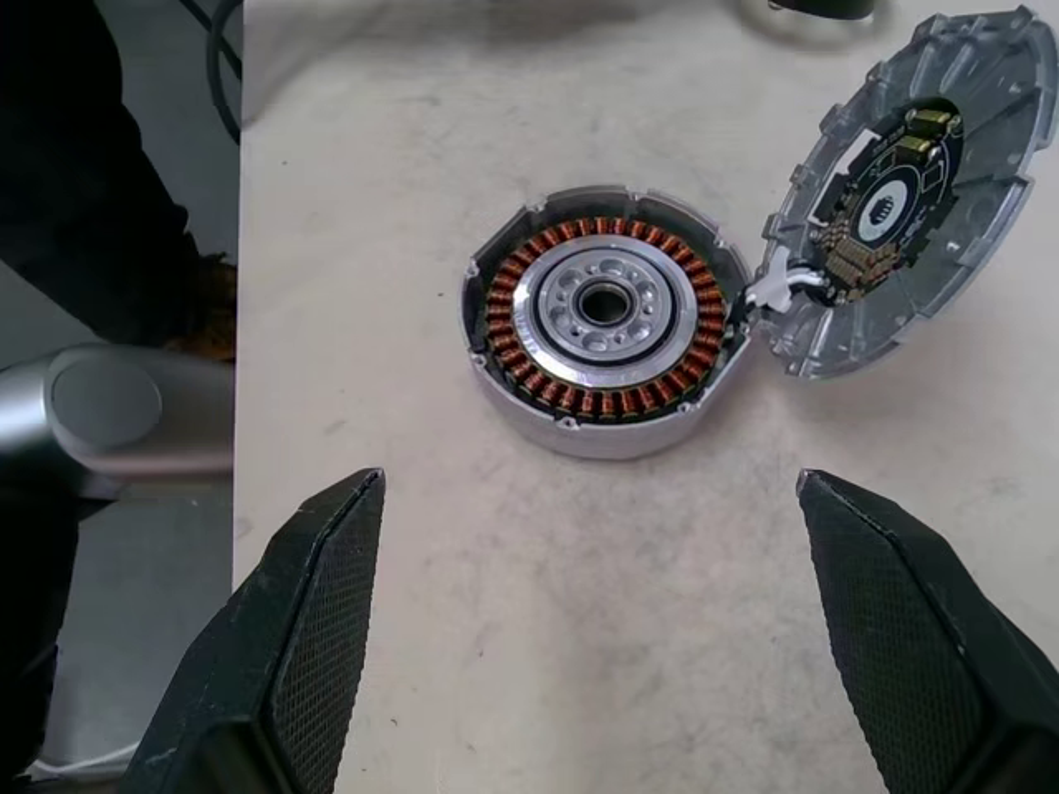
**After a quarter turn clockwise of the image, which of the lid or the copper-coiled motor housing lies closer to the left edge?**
The copper-coiled motor housing.

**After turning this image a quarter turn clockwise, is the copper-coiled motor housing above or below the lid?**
Above.

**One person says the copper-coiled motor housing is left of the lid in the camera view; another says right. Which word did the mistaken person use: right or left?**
Right.

